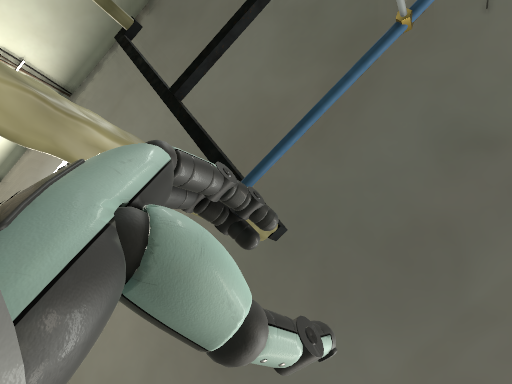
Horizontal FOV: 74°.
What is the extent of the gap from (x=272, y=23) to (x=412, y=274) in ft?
4.732

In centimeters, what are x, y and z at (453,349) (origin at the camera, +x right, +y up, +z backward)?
(59.4, -47.4, -102.6)

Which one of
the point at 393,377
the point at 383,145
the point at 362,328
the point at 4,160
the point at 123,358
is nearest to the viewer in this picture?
the point at 393,377

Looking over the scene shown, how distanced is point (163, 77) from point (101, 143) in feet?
6.405

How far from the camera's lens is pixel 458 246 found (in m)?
1.101

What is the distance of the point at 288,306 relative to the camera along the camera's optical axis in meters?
1.315

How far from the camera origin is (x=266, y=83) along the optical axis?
172.7 centimetres

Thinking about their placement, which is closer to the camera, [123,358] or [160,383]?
[160,383]

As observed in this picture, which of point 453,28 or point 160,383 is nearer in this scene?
point 453,28

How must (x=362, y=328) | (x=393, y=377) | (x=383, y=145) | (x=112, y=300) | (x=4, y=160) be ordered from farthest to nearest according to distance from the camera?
(x=4, y=160) → (x=383, y=145) → (x=362, y=328) → (x=393, y=377) → (x=112, y=300)

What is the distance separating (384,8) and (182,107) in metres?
1.080

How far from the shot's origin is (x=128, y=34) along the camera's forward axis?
1382 mm

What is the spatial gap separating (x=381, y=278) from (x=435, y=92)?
72.8 cm

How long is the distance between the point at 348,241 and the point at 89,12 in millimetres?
2385

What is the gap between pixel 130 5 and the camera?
251.7 centimetres

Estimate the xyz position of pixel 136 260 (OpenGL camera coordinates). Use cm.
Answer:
(-2.6, -1.5, -7.4)

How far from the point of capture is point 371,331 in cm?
114.9

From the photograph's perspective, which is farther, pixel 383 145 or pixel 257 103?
pixel 257 103

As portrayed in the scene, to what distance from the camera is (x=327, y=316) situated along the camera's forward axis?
1233 mm

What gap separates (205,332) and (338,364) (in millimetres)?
1255

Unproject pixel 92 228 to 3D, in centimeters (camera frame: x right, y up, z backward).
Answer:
(-3.2, -0.7, -6.7)

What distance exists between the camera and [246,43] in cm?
189.2

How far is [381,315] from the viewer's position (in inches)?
45.24
